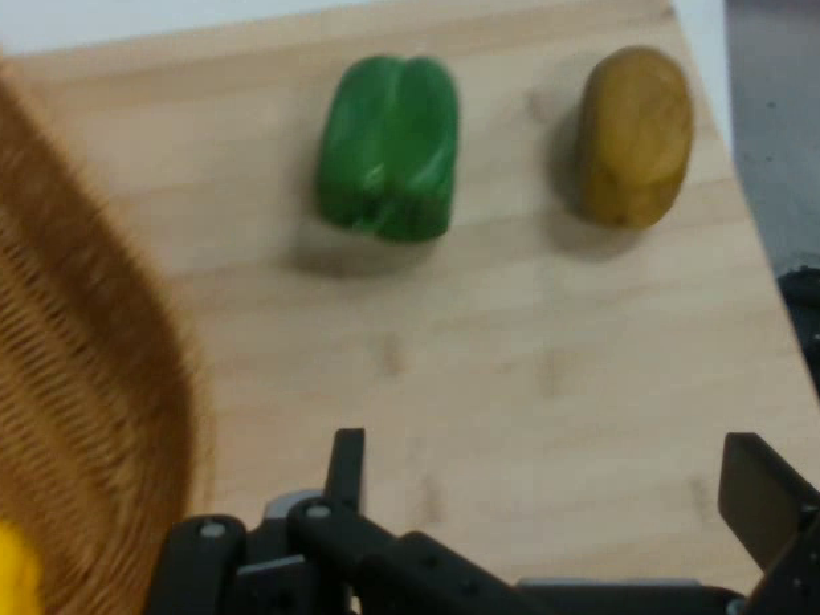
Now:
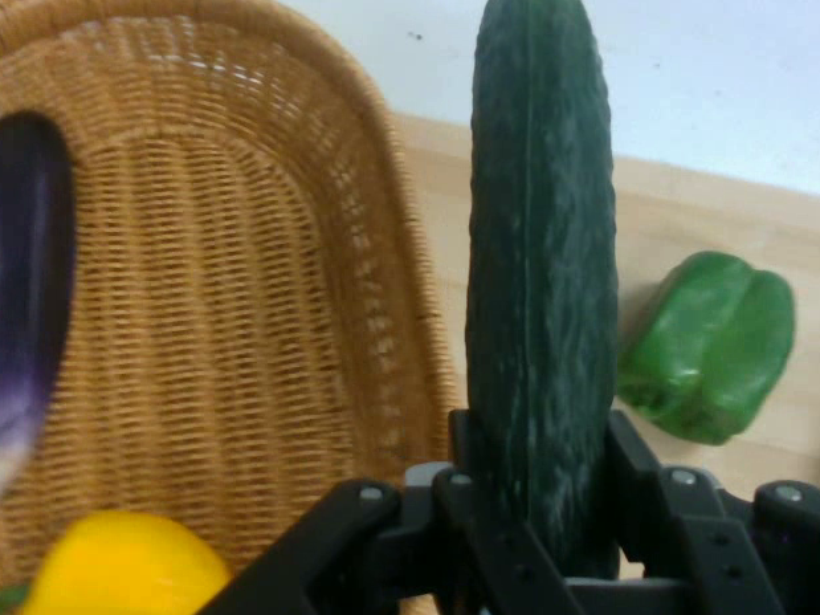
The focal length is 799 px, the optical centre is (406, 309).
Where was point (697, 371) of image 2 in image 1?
[381, 167]
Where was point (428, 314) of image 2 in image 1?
[100, 215]
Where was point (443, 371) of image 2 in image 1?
[136, 262]
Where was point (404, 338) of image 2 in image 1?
[100, 254]
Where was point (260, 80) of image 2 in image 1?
out of view
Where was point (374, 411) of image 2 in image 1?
[116, 342]
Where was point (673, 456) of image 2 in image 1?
[417, 265]
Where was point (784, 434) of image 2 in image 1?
[505, 204]
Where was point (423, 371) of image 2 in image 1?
[124, 274]
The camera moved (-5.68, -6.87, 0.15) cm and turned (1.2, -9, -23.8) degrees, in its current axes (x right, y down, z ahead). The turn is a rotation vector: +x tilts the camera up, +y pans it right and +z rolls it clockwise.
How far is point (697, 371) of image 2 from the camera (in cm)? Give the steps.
Same point in image 1: (381, 167)
Lens distortion: small
Corrected for the turn = (381, 167) rotated by (-1.2, 9, 23.8) degrees = (560, 210)
Shift in y = 210 − 371 = -161 px
Pixels from centre = 210 − 309 = -99 px
Depth = (focal length × move down − pixels from centre × move ahead) / shift = (799 × (-6.87) − (-99) × 0.15) / (-161) = (-5489.13 − (-14.85)) / (-161) = -5474.28 / (-161) = 34.0 cm
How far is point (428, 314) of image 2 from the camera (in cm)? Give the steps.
Same point in image 1: (100, 215)
Lens distortion: small
Corrected for the turn = (100, 215) rotated by (-1.2, 9, 23.8) degrees = (291, 150)
Shift in y = 150 − 314 = -164 px
Pixels from centre = 150 − 309 = -159 px
Depth = (focal length × move down − pixels from centre × move ahead) / shift = (799 × (-6.87) − (-159) × 0.15) / (-164) = (-5489.13 − (-23.85)) / (-164) = -5465.28 / (-164) = 33.3 cm
